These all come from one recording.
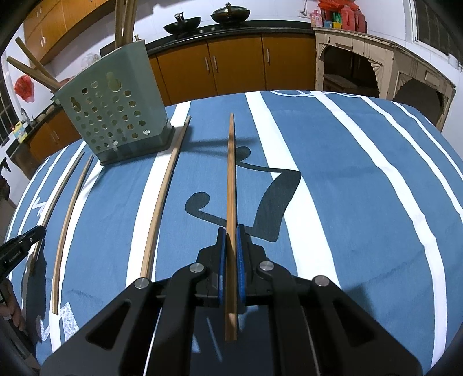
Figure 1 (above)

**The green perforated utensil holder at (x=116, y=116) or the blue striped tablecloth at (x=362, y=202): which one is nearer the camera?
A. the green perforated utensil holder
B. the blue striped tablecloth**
B

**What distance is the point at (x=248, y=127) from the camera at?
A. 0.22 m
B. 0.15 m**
A

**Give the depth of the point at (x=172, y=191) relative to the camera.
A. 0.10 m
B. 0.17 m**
B

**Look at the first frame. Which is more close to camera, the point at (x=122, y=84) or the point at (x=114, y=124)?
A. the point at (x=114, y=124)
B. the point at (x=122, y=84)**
B

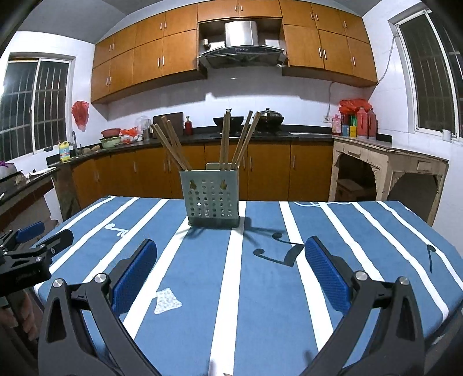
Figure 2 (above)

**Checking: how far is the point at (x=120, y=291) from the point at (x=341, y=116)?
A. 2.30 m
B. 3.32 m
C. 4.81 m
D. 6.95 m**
A

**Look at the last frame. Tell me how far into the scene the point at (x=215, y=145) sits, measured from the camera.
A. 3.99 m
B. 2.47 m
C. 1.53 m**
C

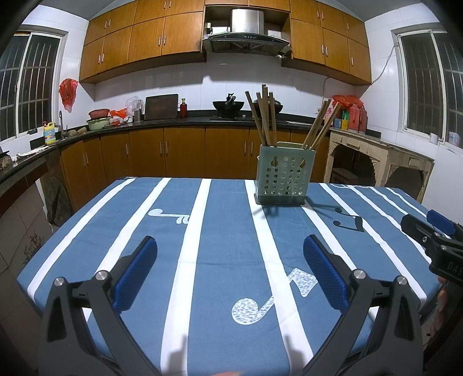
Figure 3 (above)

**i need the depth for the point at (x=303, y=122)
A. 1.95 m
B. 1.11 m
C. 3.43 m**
A

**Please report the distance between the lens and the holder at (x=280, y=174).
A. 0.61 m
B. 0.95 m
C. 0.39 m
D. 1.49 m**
C

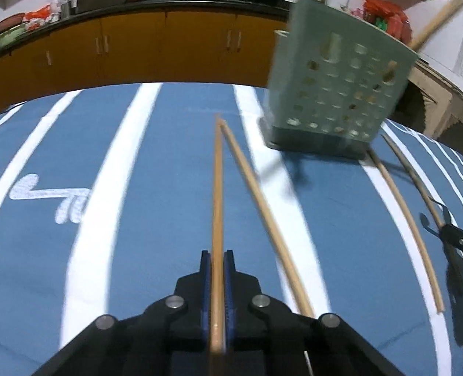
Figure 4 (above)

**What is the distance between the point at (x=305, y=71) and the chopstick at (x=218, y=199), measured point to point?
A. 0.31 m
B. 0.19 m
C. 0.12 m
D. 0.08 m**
C

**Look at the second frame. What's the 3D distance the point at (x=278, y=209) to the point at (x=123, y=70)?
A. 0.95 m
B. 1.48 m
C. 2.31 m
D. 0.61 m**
C

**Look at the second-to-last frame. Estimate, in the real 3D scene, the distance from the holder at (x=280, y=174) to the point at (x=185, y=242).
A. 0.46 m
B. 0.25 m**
B

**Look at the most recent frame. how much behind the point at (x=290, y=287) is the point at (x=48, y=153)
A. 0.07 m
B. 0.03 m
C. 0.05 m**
C

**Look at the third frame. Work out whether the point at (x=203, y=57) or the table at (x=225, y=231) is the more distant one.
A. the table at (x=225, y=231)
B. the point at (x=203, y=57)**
B

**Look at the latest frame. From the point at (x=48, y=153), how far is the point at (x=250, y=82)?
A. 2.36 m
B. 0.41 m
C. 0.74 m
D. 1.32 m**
D

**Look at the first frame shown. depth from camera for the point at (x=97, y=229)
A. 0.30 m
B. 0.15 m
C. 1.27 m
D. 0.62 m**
B

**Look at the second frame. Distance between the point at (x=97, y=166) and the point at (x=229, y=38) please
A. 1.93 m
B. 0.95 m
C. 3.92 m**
A

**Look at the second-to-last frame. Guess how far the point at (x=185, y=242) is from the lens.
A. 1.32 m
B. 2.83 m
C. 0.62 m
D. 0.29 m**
D

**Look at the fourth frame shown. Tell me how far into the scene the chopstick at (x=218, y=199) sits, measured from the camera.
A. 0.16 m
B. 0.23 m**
A

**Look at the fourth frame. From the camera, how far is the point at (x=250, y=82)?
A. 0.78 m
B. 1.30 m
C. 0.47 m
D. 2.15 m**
B

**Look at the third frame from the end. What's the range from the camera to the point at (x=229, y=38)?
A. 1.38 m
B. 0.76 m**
A

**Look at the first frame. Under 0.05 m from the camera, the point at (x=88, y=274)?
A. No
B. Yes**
A

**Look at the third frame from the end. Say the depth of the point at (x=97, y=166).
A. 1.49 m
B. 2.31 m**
A

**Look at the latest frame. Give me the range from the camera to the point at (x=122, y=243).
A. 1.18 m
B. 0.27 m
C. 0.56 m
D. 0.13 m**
D

